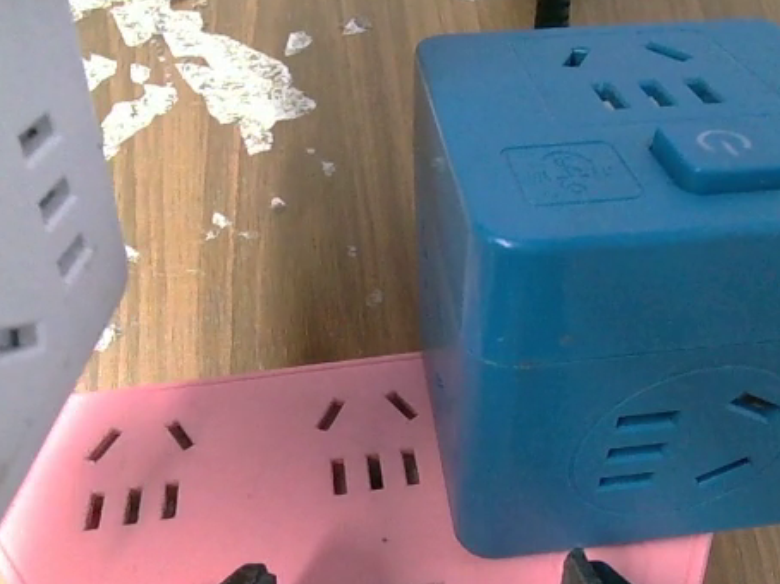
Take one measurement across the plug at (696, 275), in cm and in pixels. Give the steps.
Physical size: about 7.6 cm
Opposite edges: (682, 24), (711, 529)
Size in the image = sqrt((711 - 682)^2 + (529 - 24)^2) = 506 px
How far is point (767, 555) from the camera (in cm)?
15.4
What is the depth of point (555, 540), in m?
0.103
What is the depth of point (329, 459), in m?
0.117
